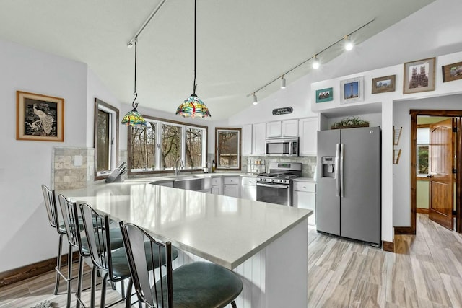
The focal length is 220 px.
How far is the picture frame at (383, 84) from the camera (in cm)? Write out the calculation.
Edges: (371, 86), (395, 82)
True size ≈ 34.6 cm
Size in the image = √((395 - 371)² + (86 - 82)²) = 24 px
Depth = focal length × true size / size in the image = 220 × 34.6 / 24 = 317.2 cm
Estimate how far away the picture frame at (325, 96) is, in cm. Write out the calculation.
Edges: (315, 95), (333, 95)
True size ≈ 29.7 cm
Size in the image = 333 - 315 = 18 px
Depth = focal length × true size / size in the image = 220 × 29.7 / 18 = 363.0 cm
